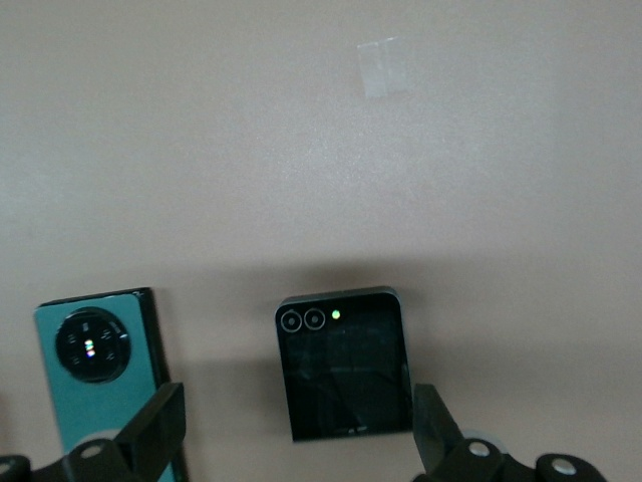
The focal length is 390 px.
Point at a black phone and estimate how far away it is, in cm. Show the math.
Position in the image: (342, 345)
Edges: (335, 292), (353, 435)
Size in the image = √((353 - 335)² + (435 - 292)²) = 144 px
Actual size ≈ 8.2 cm
Depth = focal length × actual size / size in the image = 390 × 8.2 / 144 = 22.2 cm
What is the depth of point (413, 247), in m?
0.222
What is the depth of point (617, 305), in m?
0.216
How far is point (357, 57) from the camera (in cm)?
21.5
